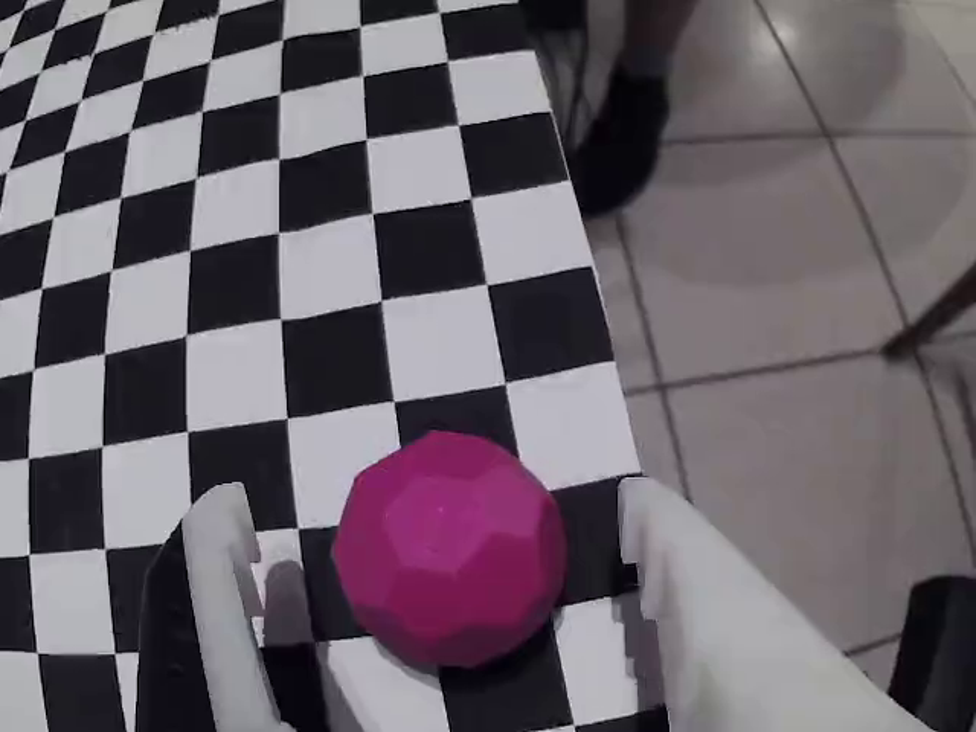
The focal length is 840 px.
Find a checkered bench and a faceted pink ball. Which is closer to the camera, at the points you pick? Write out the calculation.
Checkered bench: at (231, 229), depth ≈ 16.3 cm
Faceted pink ball: at (446, 546), depth ≈ 10.5 cm
Comparison: 10.5 < 16.3
Answer: faceted pink ball
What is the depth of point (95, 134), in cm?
17.5
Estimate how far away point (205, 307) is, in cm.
15.5
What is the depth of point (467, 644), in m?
0.108
